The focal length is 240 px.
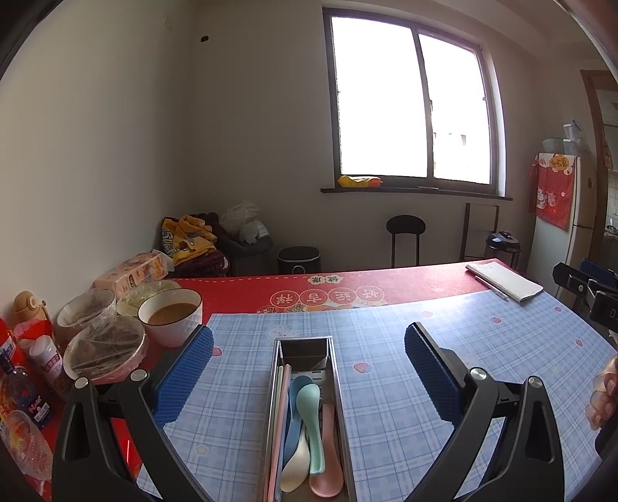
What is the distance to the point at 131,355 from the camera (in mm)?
282

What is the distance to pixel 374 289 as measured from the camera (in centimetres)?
60.9

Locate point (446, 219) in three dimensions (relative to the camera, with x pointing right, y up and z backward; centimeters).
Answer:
(94.8, 25.4, -140.7)

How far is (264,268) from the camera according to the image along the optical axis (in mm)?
1390

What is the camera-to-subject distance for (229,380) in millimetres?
339

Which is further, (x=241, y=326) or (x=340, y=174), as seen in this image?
(x=340, y=174)

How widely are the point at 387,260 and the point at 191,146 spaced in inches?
56.07

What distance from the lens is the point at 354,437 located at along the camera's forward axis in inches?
9.28

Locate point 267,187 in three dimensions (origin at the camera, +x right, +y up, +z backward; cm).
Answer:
(-22.8, 40.1, -131.5)

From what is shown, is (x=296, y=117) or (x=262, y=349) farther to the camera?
(x=296, y=117)

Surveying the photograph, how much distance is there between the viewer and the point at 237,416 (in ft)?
0.890

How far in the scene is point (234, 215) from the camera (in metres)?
1.147

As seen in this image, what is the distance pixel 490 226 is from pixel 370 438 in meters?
1.853

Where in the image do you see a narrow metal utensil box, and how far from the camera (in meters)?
(333, 371), 0.309 meters

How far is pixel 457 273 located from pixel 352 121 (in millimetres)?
1156

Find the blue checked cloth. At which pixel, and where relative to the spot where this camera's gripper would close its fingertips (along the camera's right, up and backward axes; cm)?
(386, 339), offset (15.2, -12.3, -29.0)

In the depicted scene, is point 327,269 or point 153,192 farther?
point 327,269

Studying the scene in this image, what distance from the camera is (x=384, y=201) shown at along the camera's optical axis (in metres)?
1.362

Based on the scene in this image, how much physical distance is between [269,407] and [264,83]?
1.506 m

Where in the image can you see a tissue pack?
(127, 272)
